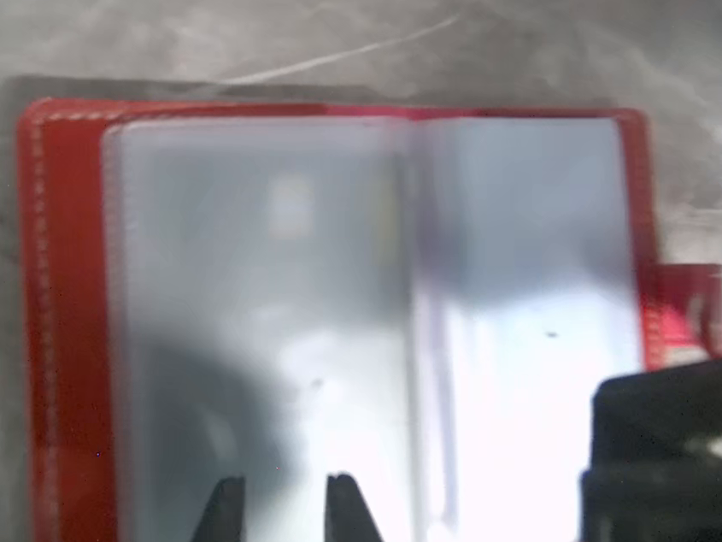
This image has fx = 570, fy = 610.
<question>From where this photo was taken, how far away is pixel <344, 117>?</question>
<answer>Pixel <344, 117> has a depth from the camera of 0.121 m.</answer>
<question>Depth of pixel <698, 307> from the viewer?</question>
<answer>The z-distance from the camera to pixel <698, 307> is 0.172 m.</answer>
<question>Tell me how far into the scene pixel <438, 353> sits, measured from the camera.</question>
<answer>In this image, the depth of pixel <438, 353> is roughly 0.137 m.</answer>
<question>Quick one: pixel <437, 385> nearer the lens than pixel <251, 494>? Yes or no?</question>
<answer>No.</answer>
